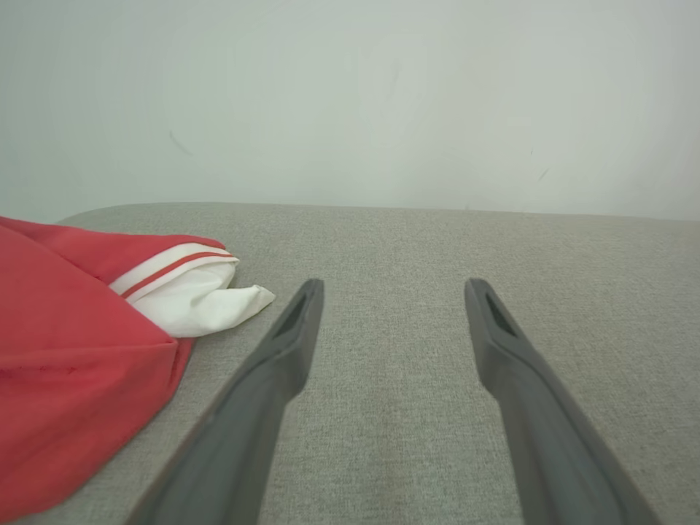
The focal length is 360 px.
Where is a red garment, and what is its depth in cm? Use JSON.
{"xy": [55, 369], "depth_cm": 14.4}
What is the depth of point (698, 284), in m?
0.31
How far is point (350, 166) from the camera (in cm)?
53.6
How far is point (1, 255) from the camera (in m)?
0.16
